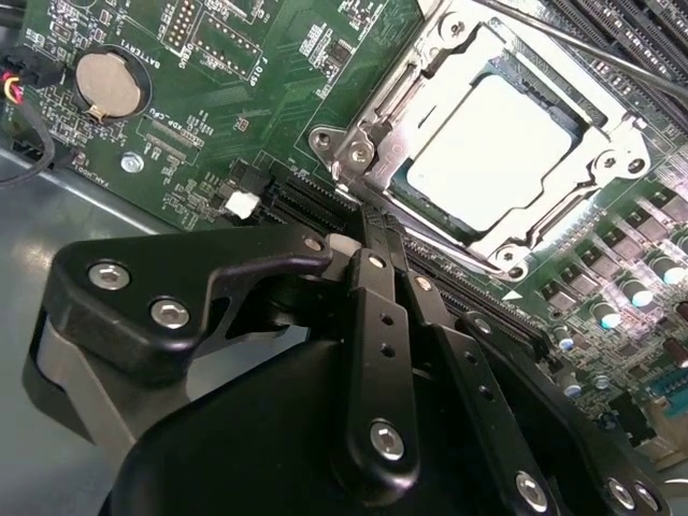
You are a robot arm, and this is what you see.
sensor-to-coin battery at (x=104, y=85) distance: 13.3 cm
sensor-to-point at (x=615, y=427) distance: 21.4 cm
sensor-to-silvery cpu cover at (x=370, y=144) distance: 14.0 cm
sensor-to-point at (x=88, y=359) distance: 6.7 cm
sensor-to-thin metal locking lever at (x=602, y=52) distance: 12.8 cm
sensor-to-point at (x=620, y=444) distance: 21.1 cm
